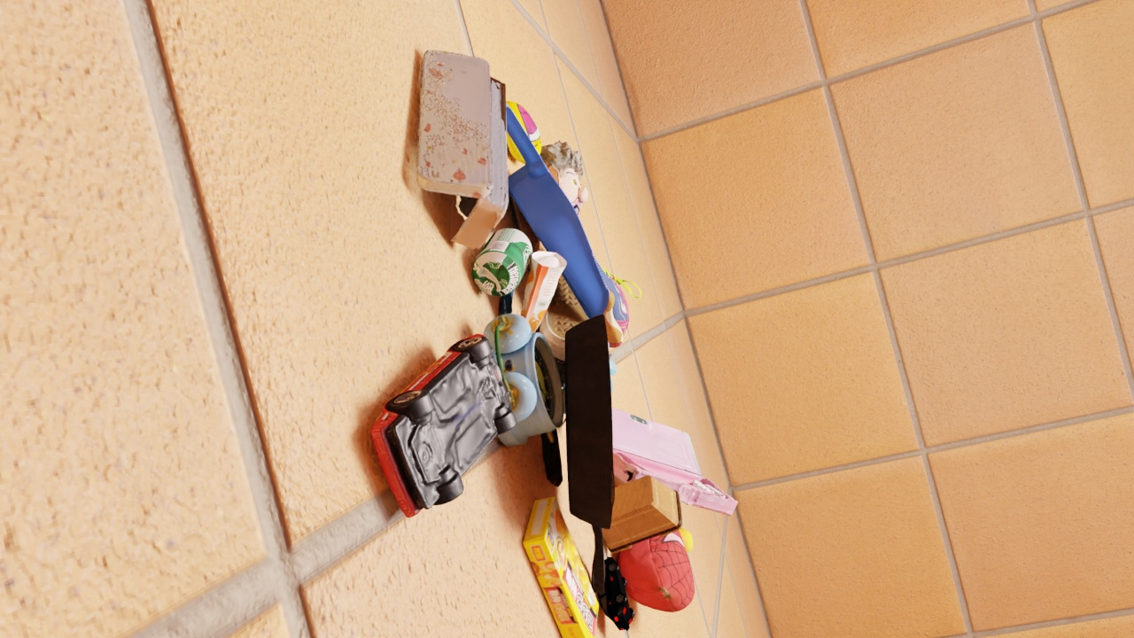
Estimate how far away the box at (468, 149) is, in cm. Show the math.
Edge pixels: (463, 54), (463, 246)
True size ≈ 20.1 cm
Size in pixels = 246 − 54 = 192 px
Focal length ≈ 810 px
Depth = focal length × true size ÷ size in pixels = 810 × 20.1 ÷ 192 = 84.8 cm
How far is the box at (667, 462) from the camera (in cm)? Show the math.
Edge pixels: (612, 418), (737, 504)
True size ≈ 23.2 cm
Size in pixels = √((737 − 612)² + (504 − 418)²) = 152 px
Depth = focal length × true size ÷ size in pixels = 810 × 23.2 ÷ 152 = 123.6 cm
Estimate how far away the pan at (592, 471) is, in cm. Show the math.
Edge pixels: (589, 318), (596, 594)
True size ≈ 30.6 cm
Size in pixels = √((596 − 589)² + (594 − 318)²) = 276 px
Depth = focal length × true size ÷ size in pixels = 810 × 30.6 ÷ 276 = 89.8 cm
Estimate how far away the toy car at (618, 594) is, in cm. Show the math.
Edge pixels: (605, 558), (626, 631)
True size ≈ 9.5 cm
Size in pixels = √((626 − 605)² + (631 − 558)²) = 76 px
Depth = focal length × true size ÷ size in pixels = 810 × 9.5 ÷ 76 = 101.2 cm
